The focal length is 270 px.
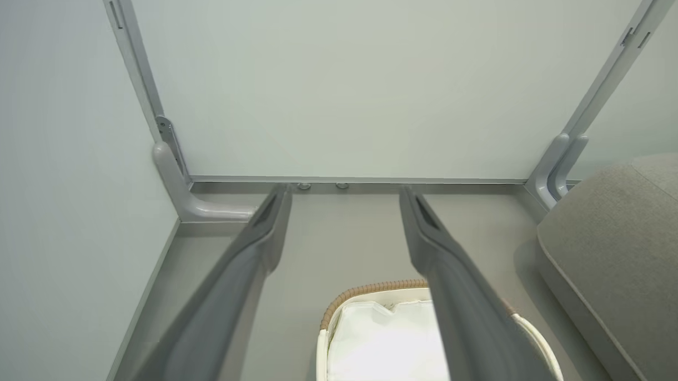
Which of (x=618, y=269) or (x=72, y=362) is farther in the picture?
(x=618, y=269)

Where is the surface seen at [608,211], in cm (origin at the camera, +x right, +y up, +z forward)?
(44.2, -3.4, 42.9)

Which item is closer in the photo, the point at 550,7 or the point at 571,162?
the point at 550,7

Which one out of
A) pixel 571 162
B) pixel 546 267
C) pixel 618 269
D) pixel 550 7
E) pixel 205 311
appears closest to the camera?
pixel 205 311

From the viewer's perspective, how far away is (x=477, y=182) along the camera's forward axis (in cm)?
76.7

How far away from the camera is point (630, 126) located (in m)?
0.69

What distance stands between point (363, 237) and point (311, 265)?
0.488 feet

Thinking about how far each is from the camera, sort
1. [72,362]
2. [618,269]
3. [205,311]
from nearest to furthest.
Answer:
[205,311], [72,362], [618,269]

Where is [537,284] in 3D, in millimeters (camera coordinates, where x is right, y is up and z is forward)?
(448, -214, 610)

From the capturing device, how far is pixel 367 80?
537 millimetres

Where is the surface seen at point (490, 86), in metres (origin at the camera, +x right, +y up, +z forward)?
(0.330, 0.227, 0.573)

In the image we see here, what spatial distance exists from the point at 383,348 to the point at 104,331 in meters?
0.39

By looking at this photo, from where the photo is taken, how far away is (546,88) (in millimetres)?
591

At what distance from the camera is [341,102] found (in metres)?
0.56

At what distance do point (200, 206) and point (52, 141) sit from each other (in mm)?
307

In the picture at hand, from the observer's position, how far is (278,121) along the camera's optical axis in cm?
57.6

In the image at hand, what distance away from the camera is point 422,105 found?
0.59 meters

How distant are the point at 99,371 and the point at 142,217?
0.691 ft

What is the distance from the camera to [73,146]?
0.28m

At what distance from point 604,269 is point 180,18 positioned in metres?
0.81

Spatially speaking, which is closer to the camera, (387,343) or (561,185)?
(387,343)

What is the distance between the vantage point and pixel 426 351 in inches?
17.26

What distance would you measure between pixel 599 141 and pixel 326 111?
0.76 metres
